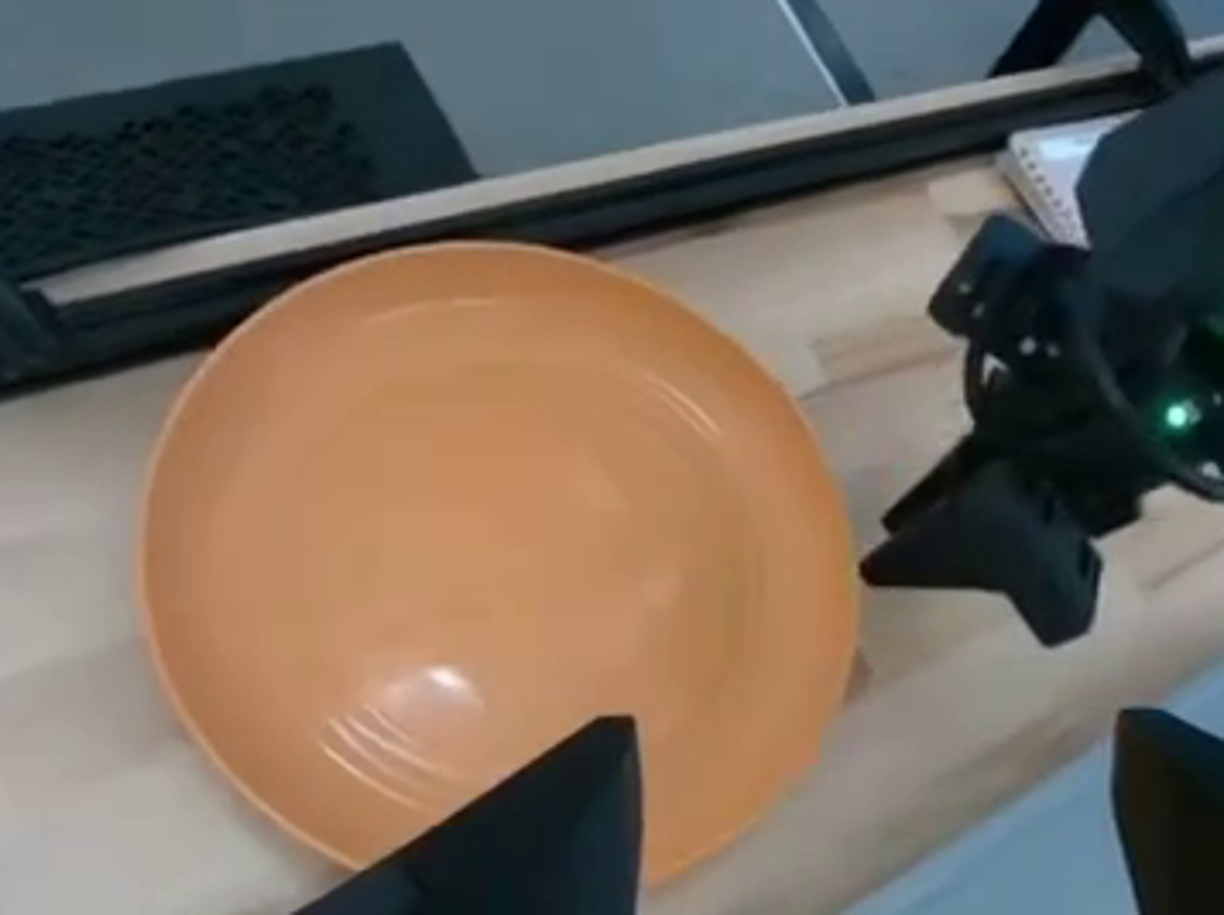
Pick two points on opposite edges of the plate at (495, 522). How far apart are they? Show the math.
True size ≈ 25.1 cm
Opposite edges: (141, 539), (856, 579)
Size in the image = √((856 − 141)² + (579 − 539)²) = 716 px
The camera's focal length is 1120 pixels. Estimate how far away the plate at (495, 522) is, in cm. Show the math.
Distance from the camera = focal length × true size / size in the image = 1120 × 25.1 / 716 = 39.3 cm
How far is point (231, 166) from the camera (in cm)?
73.9
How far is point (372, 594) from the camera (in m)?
0.399
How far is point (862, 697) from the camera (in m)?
0.455
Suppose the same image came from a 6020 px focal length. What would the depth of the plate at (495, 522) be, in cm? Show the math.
Distance from the camera = focal length × true size / size in the image = 6020 × 25.1 / 716 = 211.0 cm
